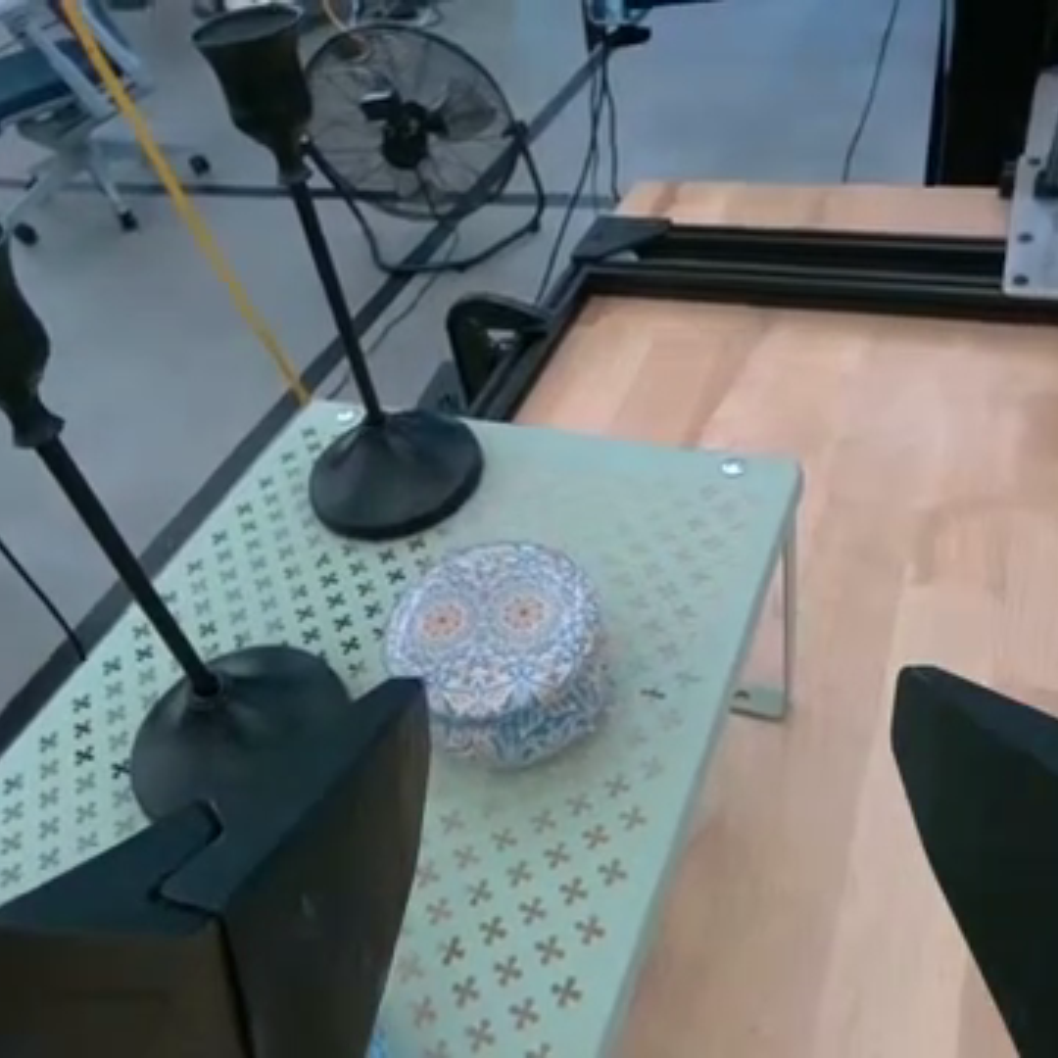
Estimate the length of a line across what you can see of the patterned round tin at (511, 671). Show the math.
True span: about 6.7 cm
Opposite edges: (453, 554), (552, 751)
Span in pixels = sqrt((552 - 453)^2 + (751 - 554)^2) = 220 px
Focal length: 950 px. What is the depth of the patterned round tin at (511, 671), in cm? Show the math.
Distance = focal length * true span / span in pixels = 950 * 6.7 / 220 = 28.9 cm
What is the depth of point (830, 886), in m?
0.372
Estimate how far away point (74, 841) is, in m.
0.281
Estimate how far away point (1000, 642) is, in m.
0.438
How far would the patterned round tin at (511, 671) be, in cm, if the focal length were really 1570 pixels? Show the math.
Distance = focal length * true span / span in pixels = 1570 * 6.7 / 220 = 47.8 cm
